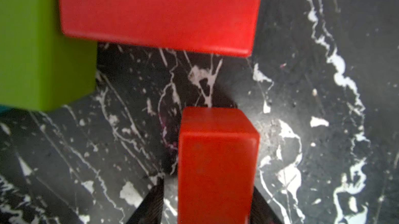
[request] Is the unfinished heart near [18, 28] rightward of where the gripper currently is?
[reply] no
